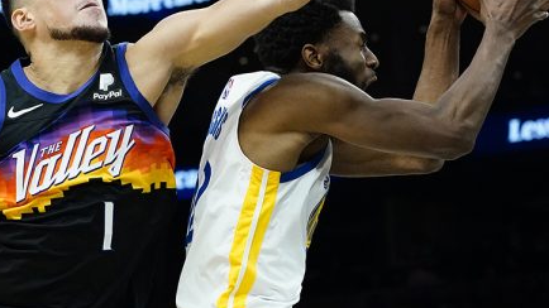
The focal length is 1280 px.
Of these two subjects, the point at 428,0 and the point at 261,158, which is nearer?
the point at 261,158

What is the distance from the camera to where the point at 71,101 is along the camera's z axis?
390 cm

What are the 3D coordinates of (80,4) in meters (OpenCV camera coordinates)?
(-0.62, -0.48, 4.03)

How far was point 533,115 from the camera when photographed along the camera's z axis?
1564cm

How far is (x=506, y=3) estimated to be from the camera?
152 inches

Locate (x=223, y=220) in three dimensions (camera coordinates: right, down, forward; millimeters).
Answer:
(-147, 190, 3674)

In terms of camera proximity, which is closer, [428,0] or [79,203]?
[79,203]

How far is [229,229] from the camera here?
12.0ft

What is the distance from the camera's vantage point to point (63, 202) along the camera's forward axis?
3772 mm

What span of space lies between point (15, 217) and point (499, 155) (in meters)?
12.7

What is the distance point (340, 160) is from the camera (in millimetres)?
4311

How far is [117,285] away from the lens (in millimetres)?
3804

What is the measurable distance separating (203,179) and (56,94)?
0.54 m

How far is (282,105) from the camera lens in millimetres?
3710

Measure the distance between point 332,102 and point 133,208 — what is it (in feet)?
2.22

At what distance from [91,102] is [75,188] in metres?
0.29

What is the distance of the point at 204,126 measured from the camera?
21000mm

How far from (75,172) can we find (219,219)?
1.52 feet

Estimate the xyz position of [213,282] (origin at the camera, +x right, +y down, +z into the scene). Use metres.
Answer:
(-0.17, 0.37, 3.65)

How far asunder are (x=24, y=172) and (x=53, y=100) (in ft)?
0.82

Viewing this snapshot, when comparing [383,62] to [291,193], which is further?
[383,62]
